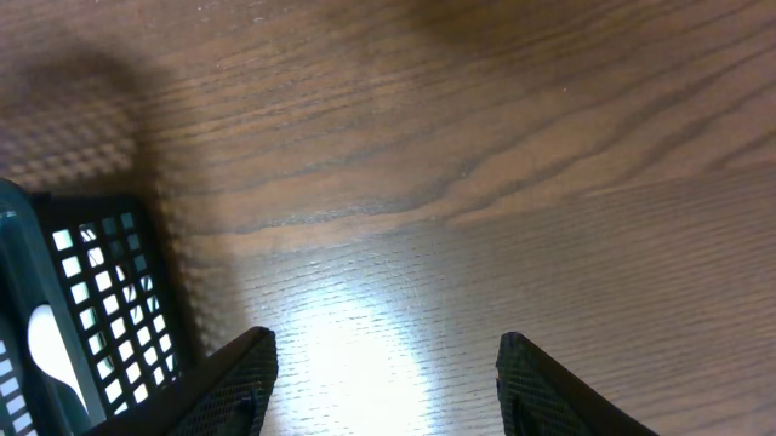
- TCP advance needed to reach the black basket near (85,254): 3.2 inches.
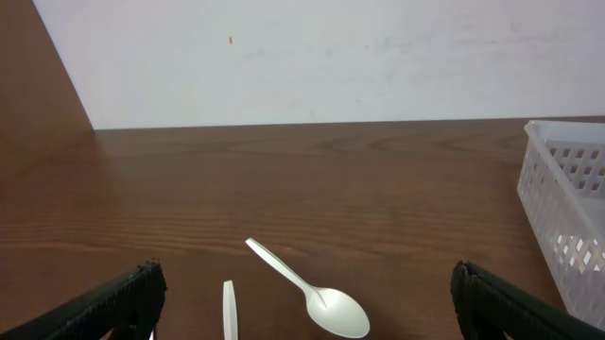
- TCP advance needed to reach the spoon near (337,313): 4.2 inches.
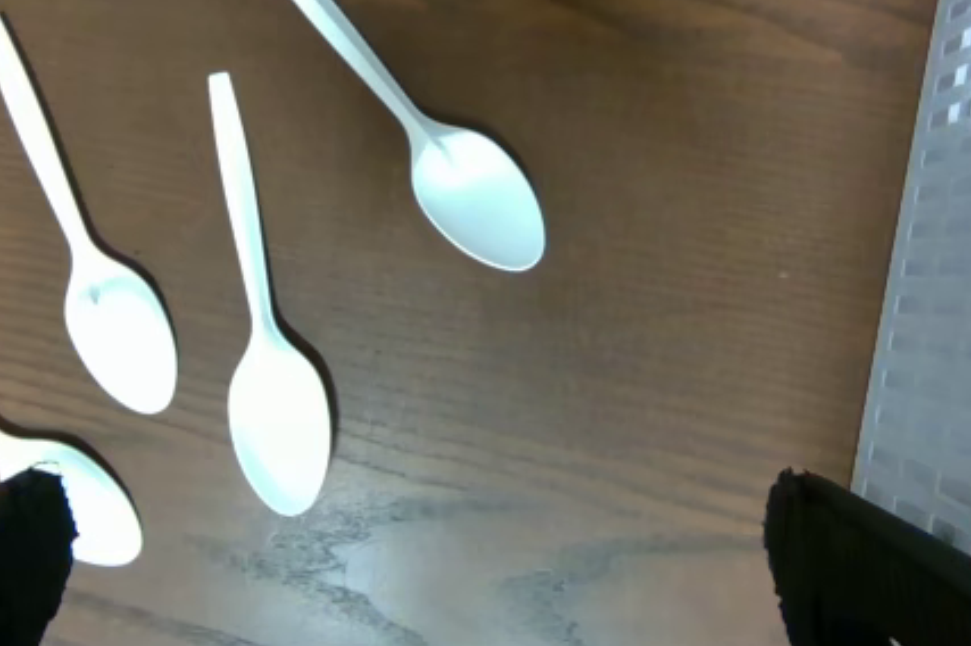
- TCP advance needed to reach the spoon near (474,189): 7.3 inches.
